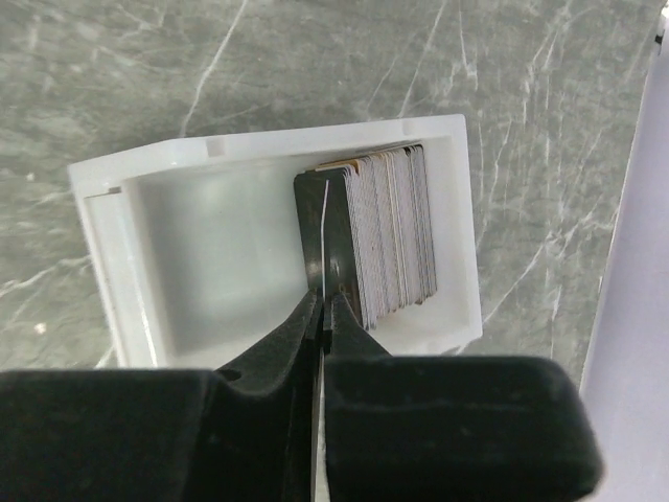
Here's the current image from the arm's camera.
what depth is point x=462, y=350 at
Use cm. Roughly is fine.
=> approximately 33 centimeters
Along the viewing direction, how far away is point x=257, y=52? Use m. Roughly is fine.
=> approximately 0.24 meters
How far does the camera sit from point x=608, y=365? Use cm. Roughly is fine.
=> approximately 43 centimeters
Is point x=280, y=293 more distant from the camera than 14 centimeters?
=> yes
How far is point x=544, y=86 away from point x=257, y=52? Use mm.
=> approximately 236 millimeters
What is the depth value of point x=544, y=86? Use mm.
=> approximately 334 millimeters
